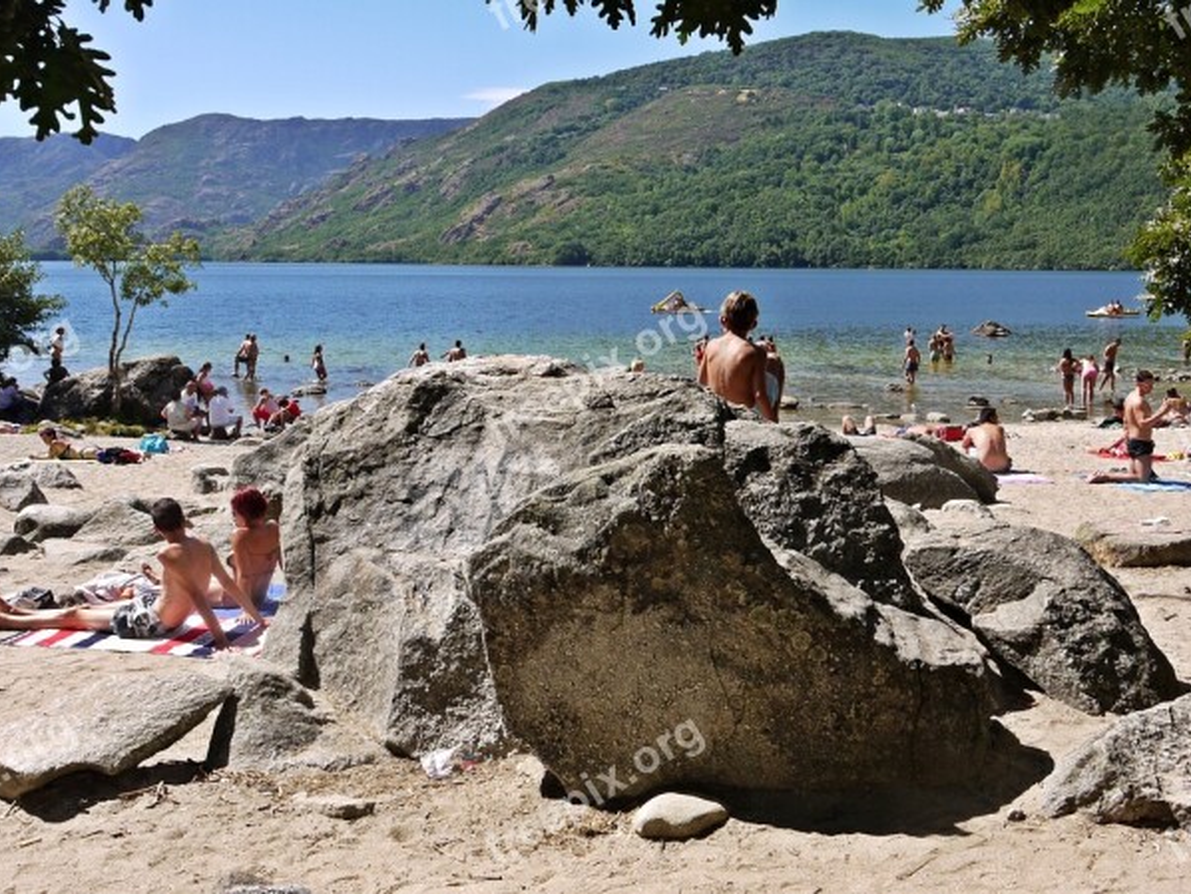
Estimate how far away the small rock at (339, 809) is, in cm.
553.5
